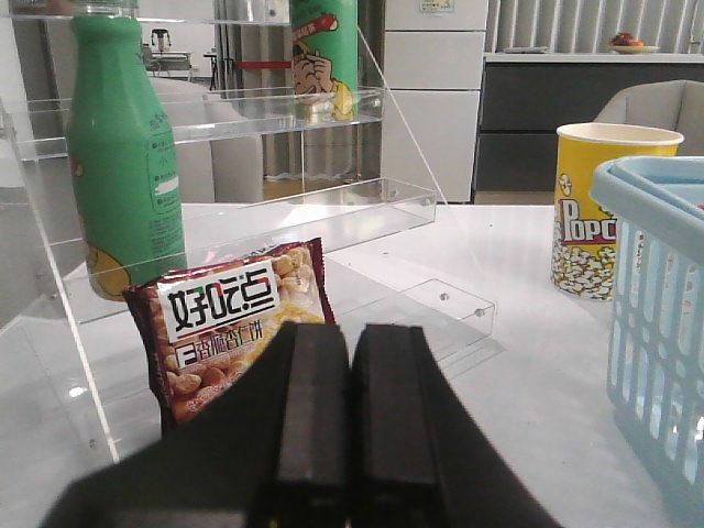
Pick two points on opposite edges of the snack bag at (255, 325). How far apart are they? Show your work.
Physical size ≈ 13.2 cm
Edge pixels: (147, 357), (328, 305)
Size in the image = √((328 − 147)² + (357 − 305)²) = 188 px
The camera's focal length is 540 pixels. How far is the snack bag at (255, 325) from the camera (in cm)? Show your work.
Distance from the camera = focal length × physical size / size in the image = 540 × 13.2 / 188 = 37.9 cm
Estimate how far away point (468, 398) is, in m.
0.432
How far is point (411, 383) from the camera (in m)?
0.092
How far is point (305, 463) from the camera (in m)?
0.072
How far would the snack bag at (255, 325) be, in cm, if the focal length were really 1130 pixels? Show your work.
Distance from the camera = focal length × physical size / size in the image = 1130 × 13.2 / 188 = 79.3 cm
